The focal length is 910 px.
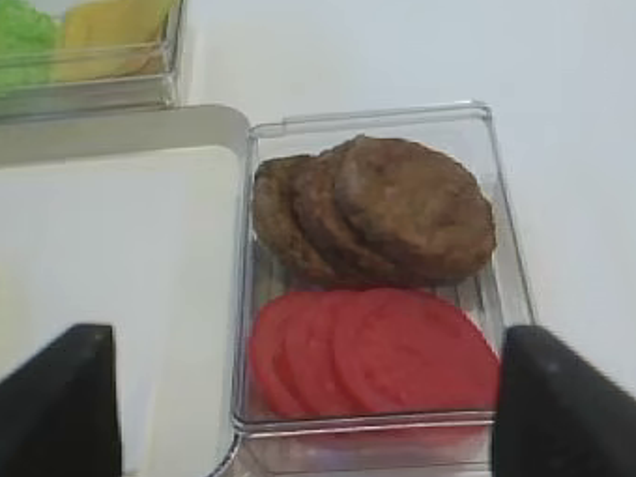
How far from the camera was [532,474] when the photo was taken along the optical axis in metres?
0.108

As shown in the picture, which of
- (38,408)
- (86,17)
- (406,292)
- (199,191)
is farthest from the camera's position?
(86,17)

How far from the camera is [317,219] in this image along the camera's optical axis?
443 mm

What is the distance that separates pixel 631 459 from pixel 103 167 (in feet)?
1.658

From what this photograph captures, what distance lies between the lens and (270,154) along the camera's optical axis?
0.498m

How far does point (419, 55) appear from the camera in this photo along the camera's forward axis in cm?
61.0

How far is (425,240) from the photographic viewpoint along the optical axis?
437 millimetres

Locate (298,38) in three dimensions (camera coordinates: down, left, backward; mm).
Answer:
(-140, 14, -635)

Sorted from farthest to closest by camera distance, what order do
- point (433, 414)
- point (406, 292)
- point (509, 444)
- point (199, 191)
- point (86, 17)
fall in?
point (86, 17) → point (199, 191) → point (406, 292) → point (433, 414) → point (509, 444)

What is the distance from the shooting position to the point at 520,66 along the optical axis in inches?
23.37

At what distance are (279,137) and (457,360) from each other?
161mm

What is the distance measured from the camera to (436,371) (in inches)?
16.42

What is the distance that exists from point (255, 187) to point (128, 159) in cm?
12.9

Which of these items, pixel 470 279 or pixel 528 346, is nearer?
pixel 528 346

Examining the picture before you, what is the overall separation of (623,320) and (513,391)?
365mm

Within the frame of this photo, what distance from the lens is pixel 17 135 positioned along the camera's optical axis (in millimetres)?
558

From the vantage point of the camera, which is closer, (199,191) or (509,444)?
(509,444)

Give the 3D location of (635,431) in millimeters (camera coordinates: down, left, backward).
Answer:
(19, -31, -90)

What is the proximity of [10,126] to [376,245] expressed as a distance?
0.257 metres

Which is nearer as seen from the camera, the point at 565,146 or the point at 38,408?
the point at 38,408

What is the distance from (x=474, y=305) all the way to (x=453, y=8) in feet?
0.875

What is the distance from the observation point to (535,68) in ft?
1.938

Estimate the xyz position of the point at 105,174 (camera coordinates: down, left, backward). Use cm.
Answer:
(-3.9, 12.9, -55.4)
